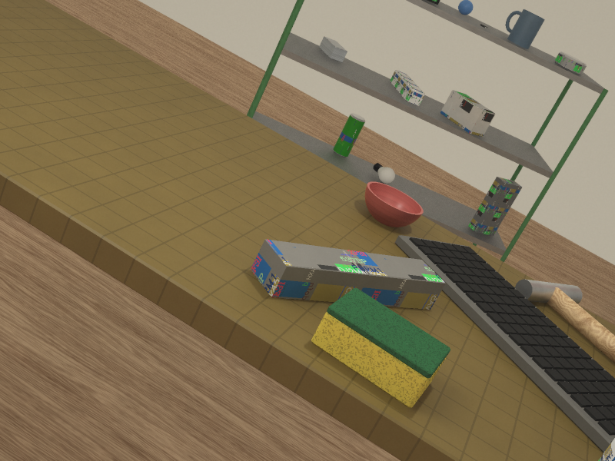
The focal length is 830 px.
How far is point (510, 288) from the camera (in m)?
1.017
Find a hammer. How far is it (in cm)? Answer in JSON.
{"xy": [570, 310], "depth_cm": 103.6}
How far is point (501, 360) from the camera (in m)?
0.859
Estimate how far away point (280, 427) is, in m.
2.224
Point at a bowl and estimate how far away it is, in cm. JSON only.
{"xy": [387, 210], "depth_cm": 104.1}
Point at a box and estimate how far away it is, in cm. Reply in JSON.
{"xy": [344, 274], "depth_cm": 79.1}
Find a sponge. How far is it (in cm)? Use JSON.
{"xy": [380, 346], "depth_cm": 69.1}
